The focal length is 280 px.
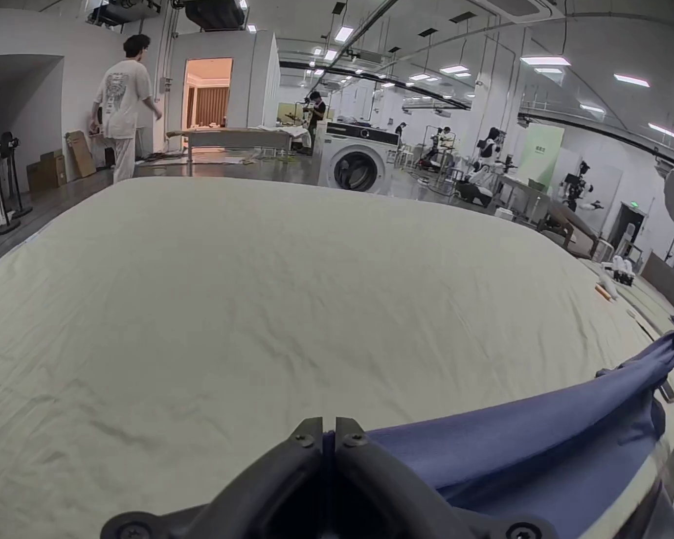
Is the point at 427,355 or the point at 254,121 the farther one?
the point at 254,121

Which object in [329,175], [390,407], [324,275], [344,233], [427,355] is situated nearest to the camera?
[390,407]

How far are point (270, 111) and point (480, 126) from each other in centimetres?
539.9

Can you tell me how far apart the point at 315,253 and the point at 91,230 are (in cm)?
53.2

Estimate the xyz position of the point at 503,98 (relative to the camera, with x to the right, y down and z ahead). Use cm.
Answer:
(435.9, -463.1, 563.4)

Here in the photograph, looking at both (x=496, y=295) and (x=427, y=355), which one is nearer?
(x=427, y=355)

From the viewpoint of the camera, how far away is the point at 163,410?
198 millimetres

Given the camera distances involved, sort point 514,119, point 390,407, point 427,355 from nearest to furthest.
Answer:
point 390,407 → point 427,355 → point 514,119

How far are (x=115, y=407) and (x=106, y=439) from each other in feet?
0.12

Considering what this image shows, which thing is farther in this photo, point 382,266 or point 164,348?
point 382,266

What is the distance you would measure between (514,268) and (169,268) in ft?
2.65

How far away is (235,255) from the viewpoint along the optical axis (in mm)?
464

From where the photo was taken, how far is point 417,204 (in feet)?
3.47

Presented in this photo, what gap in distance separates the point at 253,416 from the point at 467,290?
1.442ft

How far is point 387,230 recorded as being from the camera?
27.78 inches

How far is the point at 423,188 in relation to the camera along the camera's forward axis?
521.9 cm

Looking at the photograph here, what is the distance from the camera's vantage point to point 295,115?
6627 mm

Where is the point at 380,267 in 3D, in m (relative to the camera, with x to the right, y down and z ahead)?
(0.082, -0.005, 0.514)

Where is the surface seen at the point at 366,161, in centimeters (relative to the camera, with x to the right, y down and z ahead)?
(24.0, -89.0, 218.0)

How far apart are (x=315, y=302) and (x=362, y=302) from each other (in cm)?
7.1

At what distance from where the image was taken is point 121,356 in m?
0.23

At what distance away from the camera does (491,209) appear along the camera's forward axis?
499.1 centimetres

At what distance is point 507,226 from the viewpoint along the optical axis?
1.13 m
